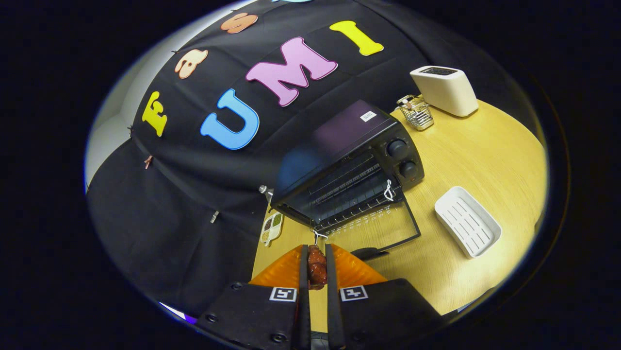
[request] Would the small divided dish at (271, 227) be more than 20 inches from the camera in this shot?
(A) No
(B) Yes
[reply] B
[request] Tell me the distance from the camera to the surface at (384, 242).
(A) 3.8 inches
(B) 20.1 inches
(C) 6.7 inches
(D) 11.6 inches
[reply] D
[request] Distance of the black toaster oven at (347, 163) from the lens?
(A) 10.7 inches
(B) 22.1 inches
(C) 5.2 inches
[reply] A
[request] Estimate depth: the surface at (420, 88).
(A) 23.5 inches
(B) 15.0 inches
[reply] B
